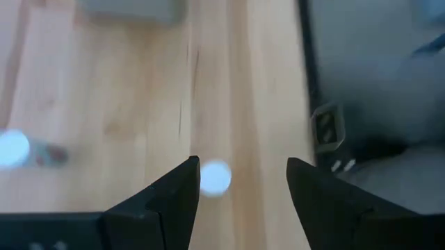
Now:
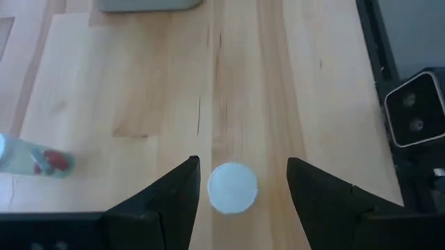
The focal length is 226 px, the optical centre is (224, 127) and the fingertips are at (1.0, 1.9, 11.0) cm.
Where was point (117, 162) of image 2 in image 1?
[109, 155]
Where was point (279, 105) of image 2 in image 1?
[242, 115]
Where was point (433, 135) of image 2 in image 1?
[335, 144]
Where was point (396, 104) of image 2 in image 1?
[318, 121]
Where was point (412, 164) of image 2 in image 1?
[325, 160]
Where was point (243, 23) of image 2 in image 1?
[217, 44]
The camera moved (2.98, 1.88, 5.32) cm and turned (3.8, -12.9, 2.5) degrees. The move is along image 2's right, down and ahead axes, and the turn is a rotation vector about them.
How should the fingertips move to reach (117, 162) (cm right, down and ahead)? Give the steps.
Same point in image 1: (109, 155)
Lens distortion: small
Without the rotation = (109, 155) rotated by (-3.8, 12.9, -2.5) degrees = (168, 171)
Parallax in x = 168 - 117 = 51 px
Pixels from centre = 168 - 224 = -56 px
Depth = (focal length · move right - pixels from centre · move ahead) / parallax = (226 · 2.98 - (-56) · 5.32) / 51 = (673.48 - (-297.92)) / 51 = 971.4 / 51 = 19.0 cm
Right of the camera = (x - centre x) · depth / focal length = (117 - 224) · 19.0 / 226 = -9.0 cm
Down from the camera = (y - centre y) · depth / focal length = (162 - 127) · 19.0 / 226 = 2.9 cm
Offset = (right, down, depth) - fingertips = (-9.0, 2.9, 19.0) - (1.0, 1.9, 11.0) = (-10.0, 1.0, 8.0) cm
Between the fingers? no
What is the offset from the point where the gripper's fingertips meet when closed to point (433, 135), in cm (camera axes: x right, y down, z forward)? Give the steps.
Same point in image 1: (335, 144)
Lens distortion: small
Without the rotation = (335, 144) rotated by (-3.8, 12.9, -2.5) degrees = (410, 156)
Parallax in x = 410 - 433 = -23 px
Pixels from centre = 410 - 224 = 186 px
Depth = (focal length · move right - pixels from centre · move ahead) / parallax = (226 · 2.98 - 186 · 5.32) / (-23) = (673.48 - 989.52) / (-23) = -316.04 / (-23) = 13.7 cm
Right of the camera ≈ 12.9 cm
Down from the camera ≈ 0.5 cm
Offset = (right, down, depth) - fingertips = (12.9, 0.5, 13.7) - (1.0, 1.9, 11.0) = (11.9, -1.4, 2.7) cm
Between the fingers? no
